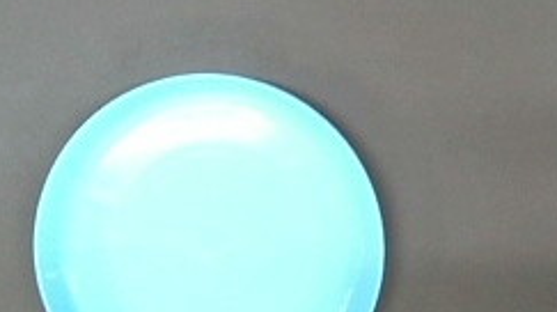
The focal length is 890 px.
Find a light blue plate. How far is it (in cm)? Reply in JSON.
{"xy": [207, 235], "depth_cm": 47.6}
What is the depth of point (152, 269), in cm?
47.8
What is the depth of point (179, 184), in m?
0.473
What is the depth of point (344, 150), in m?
0.462
